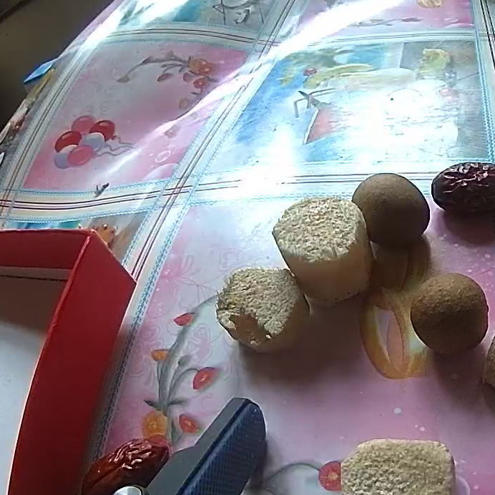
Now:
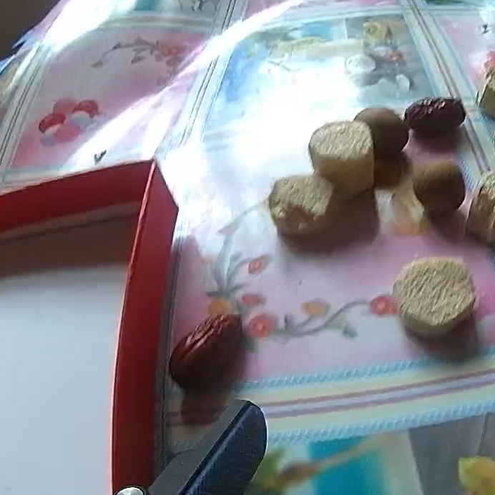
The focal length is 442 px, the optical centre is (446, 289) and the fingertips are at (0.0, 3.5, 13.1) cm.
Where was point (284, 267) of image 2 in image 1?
[233, 390]
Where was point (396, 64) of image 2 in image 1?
[449, 105]
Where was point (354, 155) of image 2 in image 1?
[326, 255]
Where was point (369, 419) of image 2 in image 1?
out of view
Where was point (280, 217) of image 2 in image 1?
[228, 326]
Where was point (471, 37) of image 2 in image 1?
out of view
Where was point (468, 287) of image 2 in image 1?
out of view
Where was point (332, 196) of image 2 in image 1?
[299, 305]
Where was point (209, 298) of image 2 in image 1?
[148, 407]
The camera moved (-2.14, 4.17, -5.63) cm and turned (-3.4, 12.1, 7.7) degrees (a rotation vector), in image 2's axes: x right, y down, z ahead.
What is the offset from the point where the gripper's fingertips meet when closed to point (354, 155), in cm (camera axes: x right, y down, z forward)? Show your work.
Same point in image 1: (326, 255)
Lens distortion: small
Corrected for the turn = (326, 255) rotated by (3.4, -12.1, -7.7) degrees = (211, 249)
Parallax in x = 211 - 354 = -143 px
Pixels from centre = 211 - 446 = -235 px
Depth = (focal length · move right - pixels from centre · move ahead) / parallax = (442 · (-2.14) - (-235) · (-5.63)) / (-143) = (-945.88 - 1323.05) / (-143) = -2268.93 / (-143) = 15.9 cm
Right of the camera ≈ -3.5 cm
Down from the camera ≈ -5.1 cm
From the fingertips = (right, down, depth) - fingertips = (-3.5, -5.1, 15.9) - (0.0, 3.5, 13.1) = (-3.5, -8.6, 2.8) cm
If I closed now, would that point be between the fingertips? no
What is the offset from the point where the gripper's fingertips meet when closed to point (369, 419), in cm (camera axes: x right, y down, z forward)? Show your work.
Same point in image 1: out of view, so can't triangulate
Depth by eye ≈ 13.4 cm
Right of the camera ≈ -2.5 cm
Down from the camera ≈ 4.1 cm
From the fingertips = (right, down, depth) - fingertips = (-2.5, 4.1, 13.4) - (0.0, 3.5, 13.1) = (-2.5, 0.6, 0.3) cm
If I closed now, would that point be between the fingertips? maybe
